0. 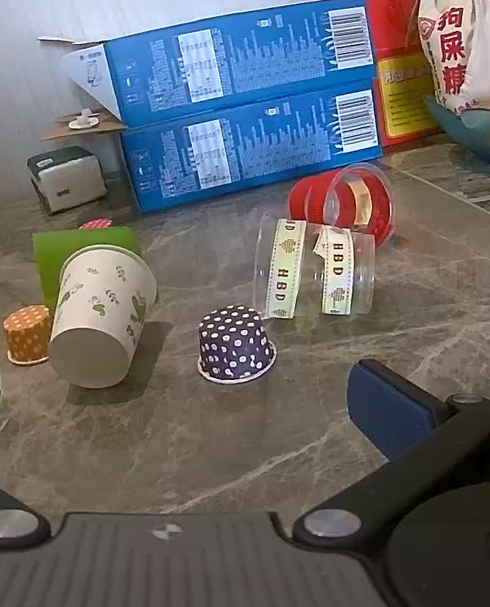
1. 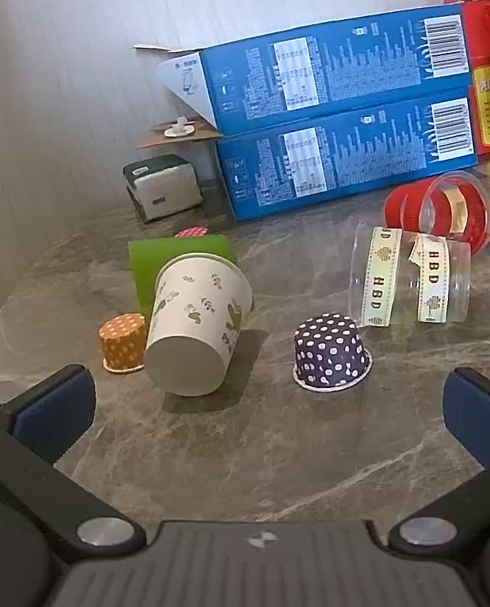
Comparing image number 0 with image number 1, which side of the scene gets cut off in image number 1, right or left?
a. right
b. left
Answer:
a. right
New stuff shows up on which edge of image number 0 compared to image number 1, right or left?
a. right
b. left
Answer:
a. right
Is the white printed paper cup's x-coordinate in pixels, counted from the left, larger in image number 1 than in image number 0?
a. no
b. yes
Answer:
b. yes
